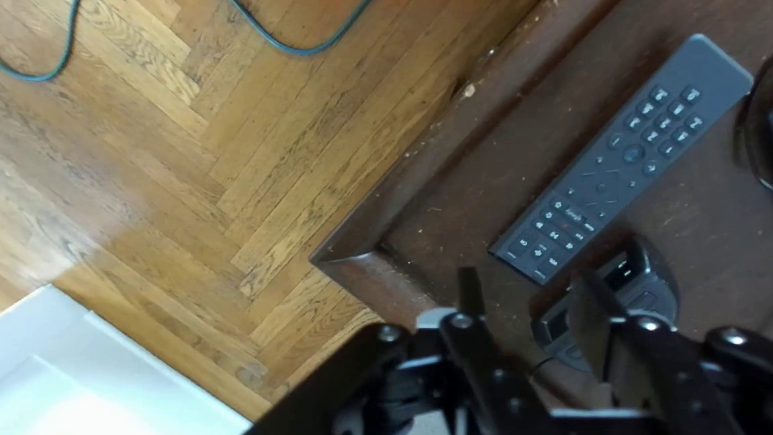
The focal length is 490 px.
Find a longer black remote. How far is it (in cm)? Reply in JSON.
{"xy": [700, 83], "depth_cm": 26.6}
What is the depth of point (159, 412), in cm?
132.0
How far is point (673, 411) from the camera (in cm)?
8.8
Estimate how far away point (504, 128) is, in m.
0.32
